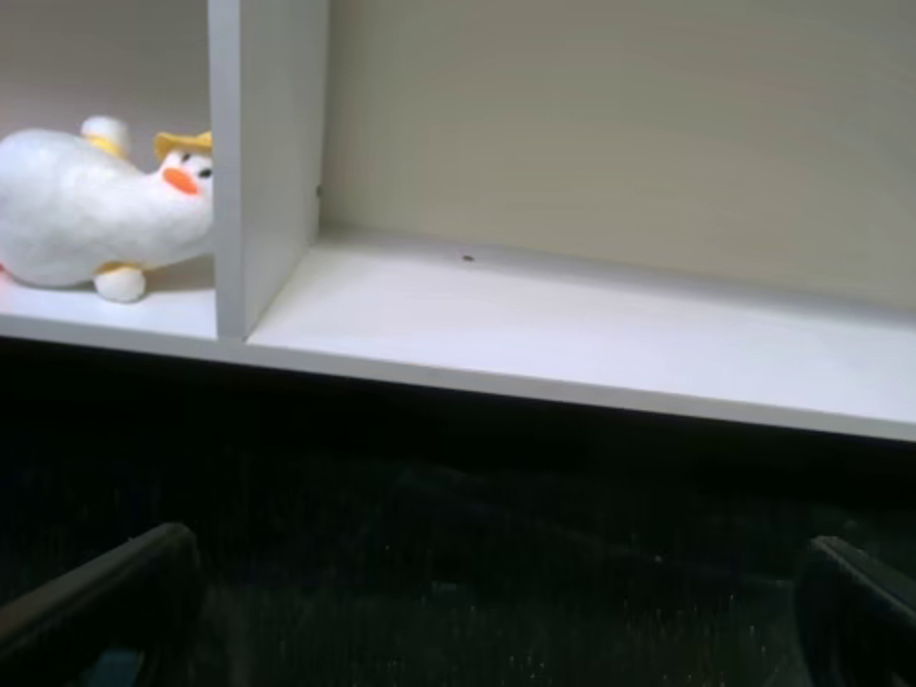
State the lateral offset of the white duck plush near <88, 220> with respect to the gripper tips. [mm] 198 mm left.
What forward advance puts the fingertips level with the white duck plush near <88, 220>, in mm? Approx. 210 mm.
